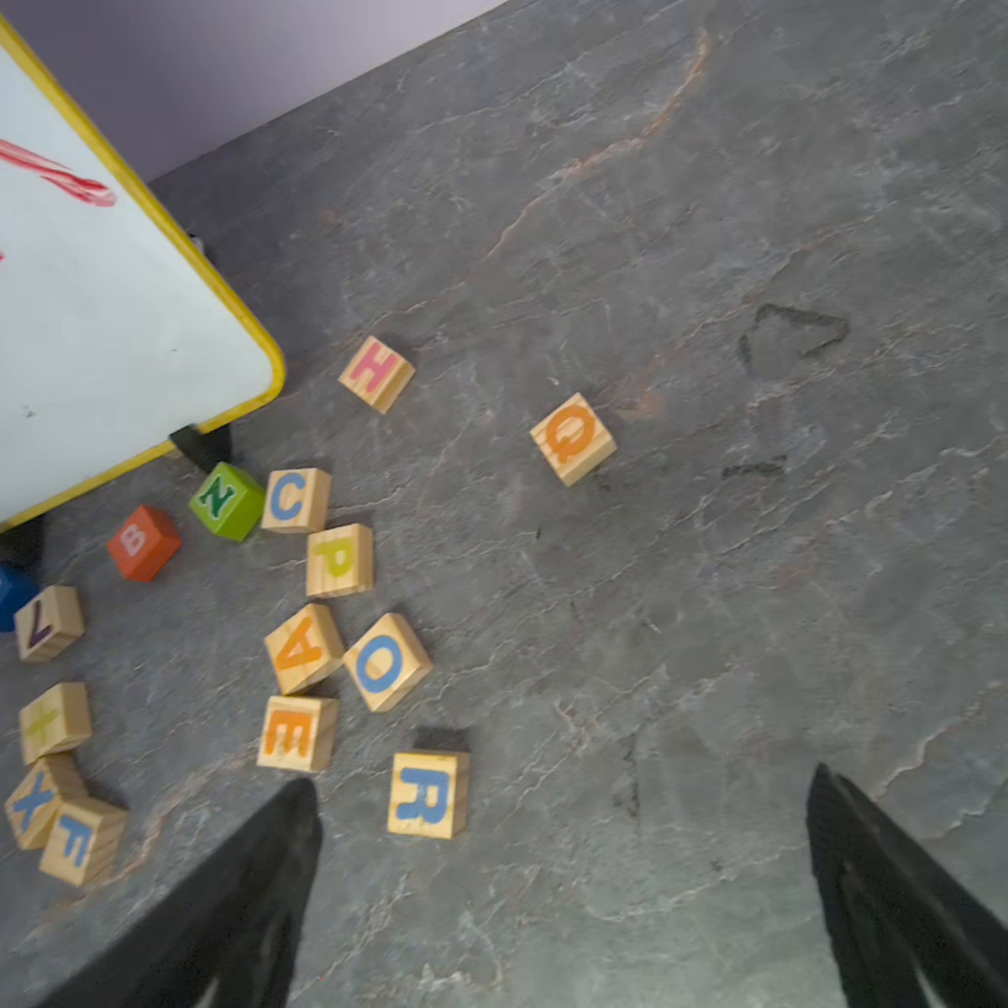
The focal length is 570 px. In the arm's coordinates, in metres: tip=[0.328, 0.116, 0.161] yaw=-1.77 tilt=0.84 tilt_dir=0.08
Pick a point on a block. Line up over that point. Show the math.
Block: pixel (571, 435)
Spot straight below the gripper: (672, 751)
Gap right in the image ≈ -0.037 m
Gap up in the image ≈ 0.129 m
Image right, in the arm's axes = (cos(yaw), sin(yaw)) = (cos(-1.77), sin(-1.77)) = (-0.198, -0.980)
Image up, in the arm's axes = (-sin(yaw), cos(yaw)) = (0.980, -0.198)
Move = gap right × image right + gap up × image up = -0.037 × (-0.198, -0.980) + 0.129 × (0.980, -0.198) = (0.134, 0.011) m
Target = tip + move = (0.328, 0.116) + (0.134, 0.011) = (0.462, 0.127) m
Length of the move = √(0.134² + 0.011²) = 0.134 m
Already lined up (within 0.02 m)? 0.134 ≥ 0.02, so no
